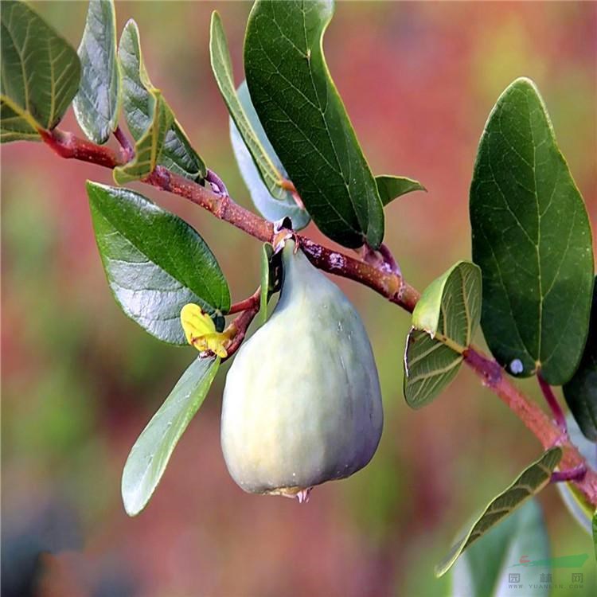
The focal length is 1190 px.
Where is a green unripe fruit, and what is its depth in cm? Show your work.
Pixel: (302, 392)
Endpoints: (283, 494), (321, 275)
Span in the image = √((321 − 283)² + (494 − 275)²) = 222 px
Physical span ≈ 5.3 cm
Depth = focal length × physical span / span in the image = 1190 × 5.3 / 222 = 28.4 cm
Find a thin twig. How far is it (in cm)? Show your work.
Pixel: (553, 403)
Endpoints: (538, 373), (567, 432)
Span in the image = √((567 − 538)² + (432 − 373)²) = 66 px
Physical span ≈ 1.9 cm
Depth = focal length × physical span / span in the image = 1190 × 1.9 / 66 = 34.3 cm
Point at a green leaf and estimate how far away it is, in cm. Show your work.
Pixel: (239, 112)
Endpoints: (212, 12), (278, 198)
Span in the image = √((278 − 212)² + (198 − 12)²) = 197 px
Physical span ≈ 5.2 cm
Depth = focal length × physical span / span in the image = 1190 × 5.2 / 197 = 31.4 cm
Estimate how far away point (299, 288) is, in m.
0.29
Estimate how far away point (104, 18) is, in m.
0.29
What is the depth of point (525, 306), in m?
0.34
